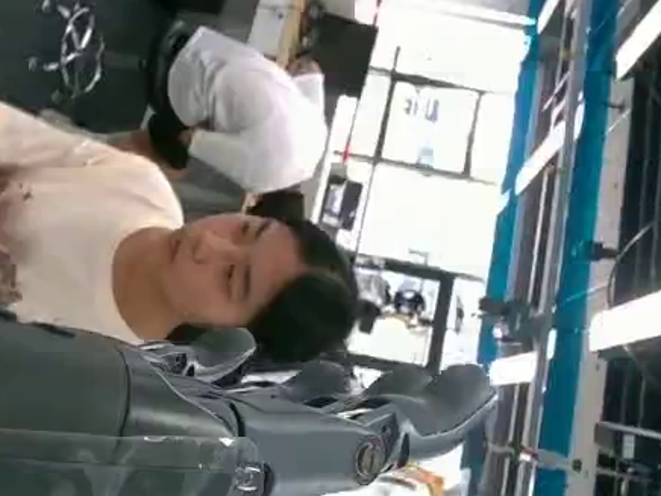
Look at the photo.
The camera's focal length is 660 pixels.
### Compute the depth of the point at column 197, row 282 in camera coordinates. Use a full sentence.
Seen from the camera, the point at column 197, row 282 lies at a depth of 30.9 inches.

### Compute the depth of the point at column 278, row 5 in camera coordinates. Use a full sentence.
Seen from the camera, the point at column 278, row 5 lies at a depth of 111.8 inches.

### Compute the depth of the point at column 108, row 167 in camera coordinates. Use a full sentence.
Seen from the camera, the point at column 108, row 167 lies at a depth of 36.0 inches.

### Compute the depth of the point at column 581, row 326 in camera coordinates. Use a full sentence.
Seen from the camera, the point at column 581, row 326 lies at a depth of 170.7 inches.

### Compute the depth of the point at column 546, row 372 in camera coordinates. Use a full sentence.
Seen from the camera, the point at column 546, row 372 lies at a depth of 167.1 inches.

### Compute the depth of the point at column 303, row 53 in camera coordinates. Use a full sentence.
Seen from the camera, the point at column 303, row 53 lies at a depth of 119.9 inches.

